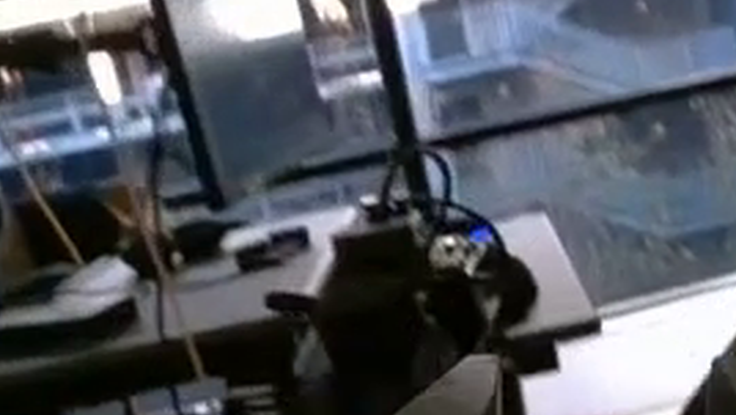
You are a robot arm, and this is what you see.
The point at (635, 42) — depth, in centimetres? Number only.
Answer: 328.0
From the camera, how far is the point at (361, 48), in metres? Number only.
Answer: 3.272
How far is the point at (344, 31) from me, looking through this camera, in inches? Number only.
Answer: 128.6
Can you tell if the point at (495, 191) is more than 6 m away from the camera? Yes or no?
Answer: No
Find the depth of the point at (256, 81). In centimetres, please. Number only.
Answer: 109.8
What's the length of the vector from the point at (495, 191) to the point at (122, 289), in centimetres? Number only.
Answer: 229.7
